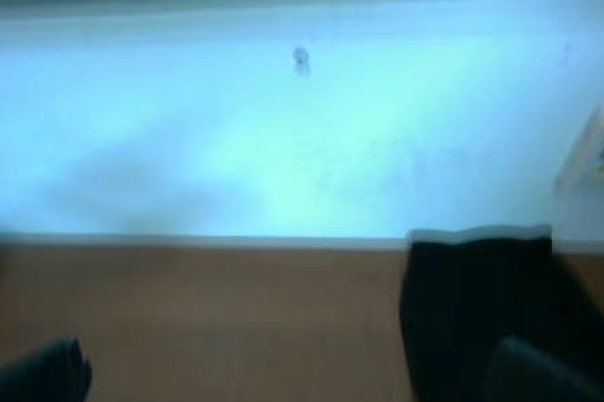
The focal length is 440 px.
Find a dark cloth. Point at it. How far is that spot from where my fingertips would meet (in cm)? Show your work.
Where the fingertips would meet: pixel (285, 360), depth ≈ 9.5 cm
Dark cloth: pixel (491, 289), depth ≈ 63.5 cm
Forward = object depth - fingertip depth = 63.5 - 9.5 = 54.0 cm
Right of the fingertips ≈ 30.2 cm
Down from the fingertips ≈ 9.4 cm
Straight-line distance = sqrt(forward^2 + right^2 + down^2) = sqrt(54.0^2 + 30.2^2 + 9.4^2) = 62.6 cm
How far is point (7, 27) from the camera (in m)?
0.480
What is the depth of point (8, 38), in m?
0.487
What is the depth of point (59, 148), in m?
0.604
